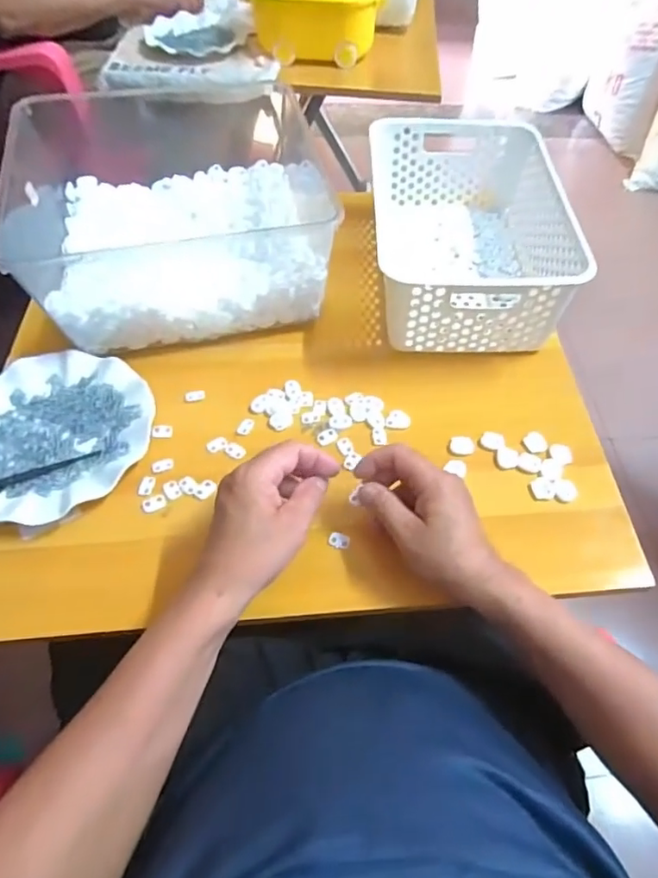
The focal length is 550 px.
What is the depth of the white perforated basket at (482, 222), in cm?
64.2
